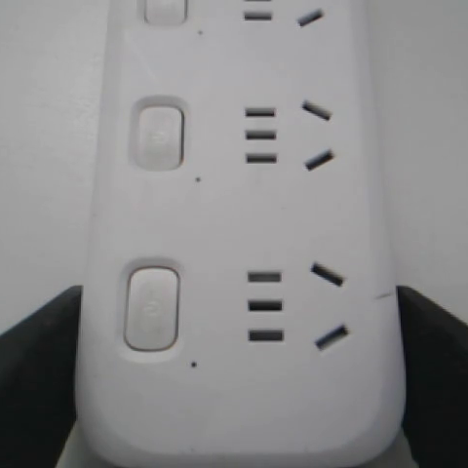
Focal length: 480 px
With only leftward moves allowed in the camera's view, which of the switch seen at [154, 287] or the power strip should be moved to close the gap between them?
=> the power strip
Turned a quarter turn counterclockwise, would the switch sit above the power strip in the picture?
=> no
